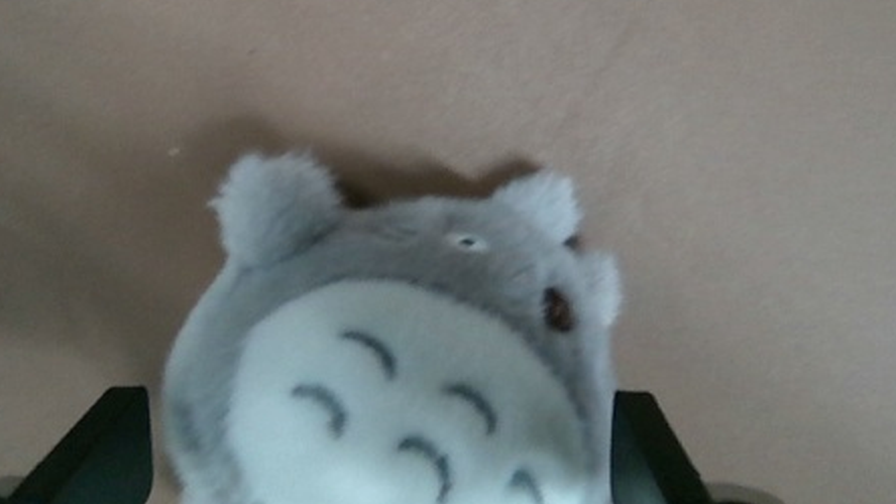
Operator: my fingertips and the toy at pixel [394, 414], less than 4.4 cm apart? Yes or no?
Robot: Yes.
